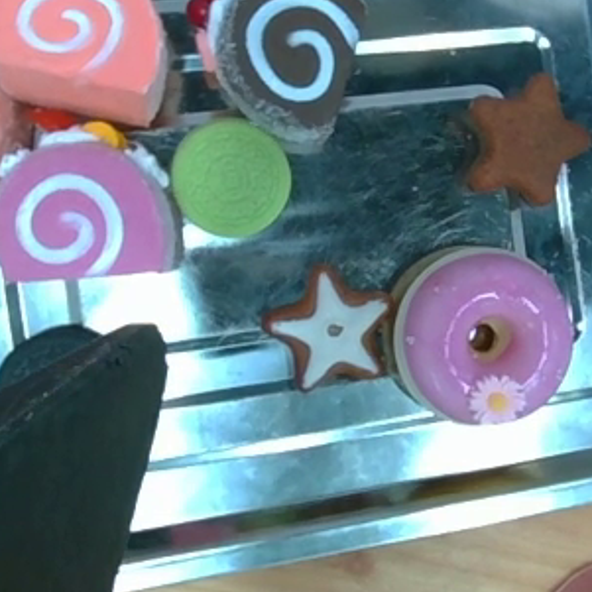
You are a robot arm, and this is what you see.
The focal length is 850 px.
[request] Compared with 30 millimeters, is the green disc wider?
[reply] Yes.
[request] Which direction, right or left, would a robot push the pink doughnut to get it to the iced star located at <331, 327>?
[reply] Left.
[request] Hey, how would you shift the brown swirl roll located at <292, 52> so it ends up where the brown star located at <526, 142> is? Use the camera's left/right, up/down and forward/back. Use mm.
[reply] 87 millimeters to the right, 28 millimeters down, 33 millimeters forward.
